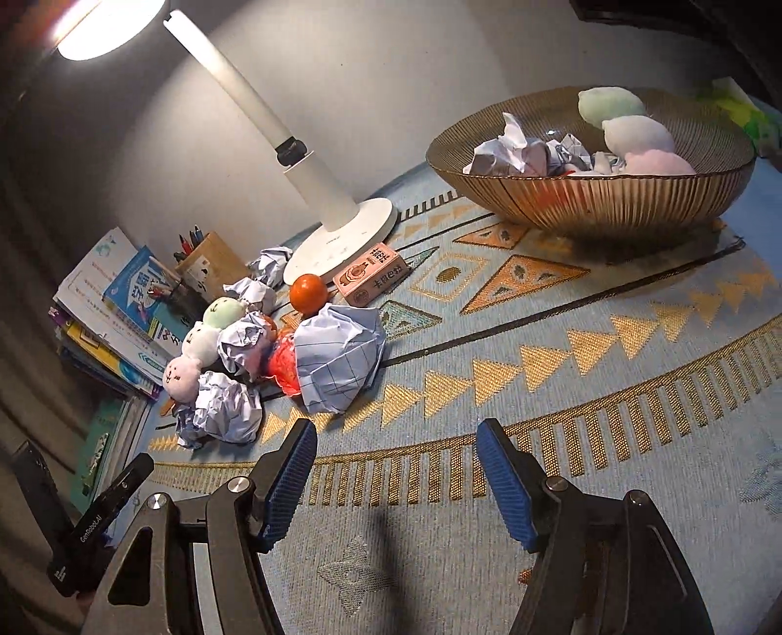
Of the small pink box at (372, 274) and the blue patterned mat at (562, 352), the one in front from the camera's view is the blue patterned mat.
Side to side, the width of the small pink box at (372, 274) is about 5.7cm.
The distance from the camera to the orange ball at (308, 293) is 26.4cm.
